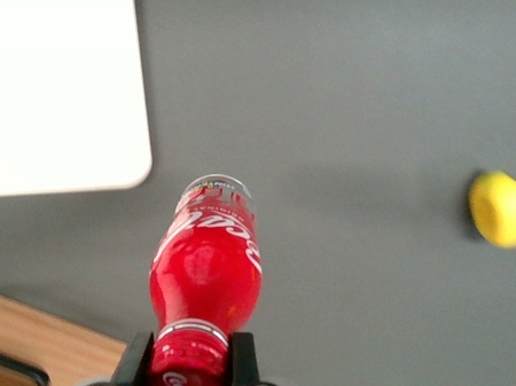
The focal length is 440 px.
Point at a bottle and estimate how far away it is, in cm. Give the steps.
Location: (206, 269)
Opposite edges: (151, 300), (254, 304)
Span in pixels = √((254 - 151)² + (304 - 300)²) = 103 px
Real span ≈ 4.4 cm
Distance from the camera = focal length × real span / span in pixels = 440 × 4.4 / 103 = 18.8 cm
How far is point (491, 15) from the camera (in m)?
0.438
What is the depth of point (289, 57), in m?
0.448
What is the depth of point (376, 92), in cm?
46.3
